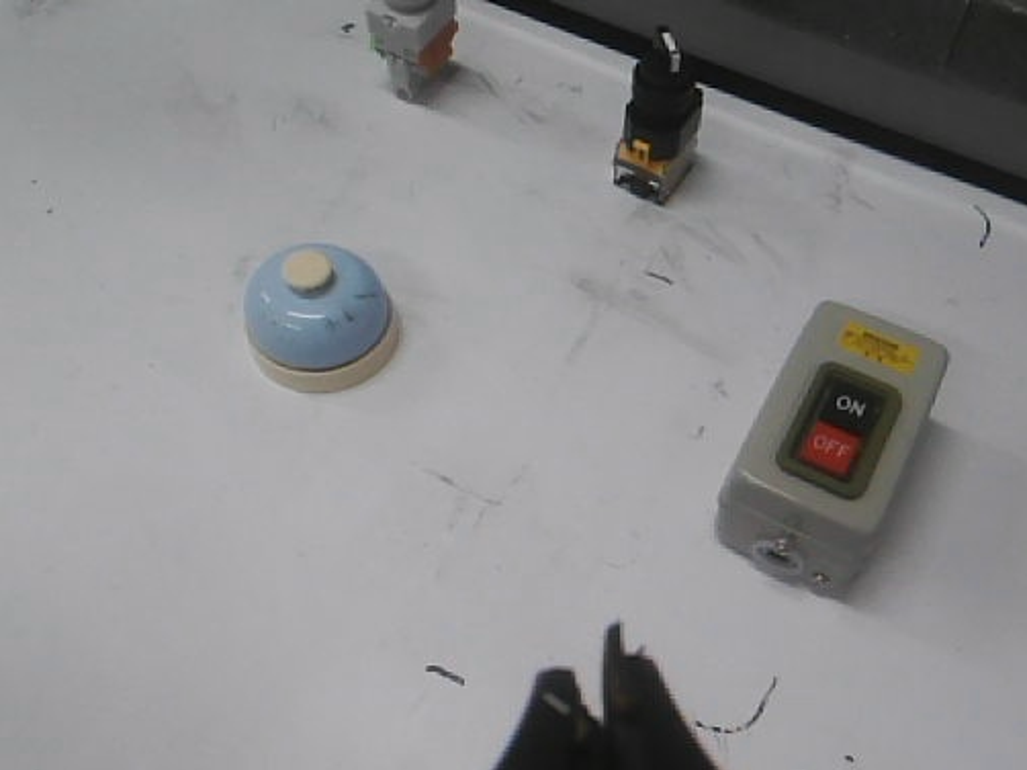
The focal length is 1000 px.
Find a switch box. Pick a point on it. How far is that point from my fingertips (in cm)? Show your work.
Where the fingertips would meet: at (607, 744), depth ≈ 11.7 cm
Switch box: at (813, 486), depth ≈ 35.4 cm
Forward = object depth - fingertip depth = 35.4 - 11.7 = 23.7 cm
Right of the fingertips ≈ 7.8 cm
Down from the fingertips ≈ -2.5 cm
Straight-line distance = sqrt(forward^2 + right^2 + down^2) = sqrt(23.7^2 + 7.8^2 + (-2.5)^2) = 25.1 cm
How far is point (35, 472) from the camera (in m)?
0.40
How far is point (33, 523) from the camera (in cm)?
38.9
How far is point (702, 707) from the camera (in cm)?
36.4
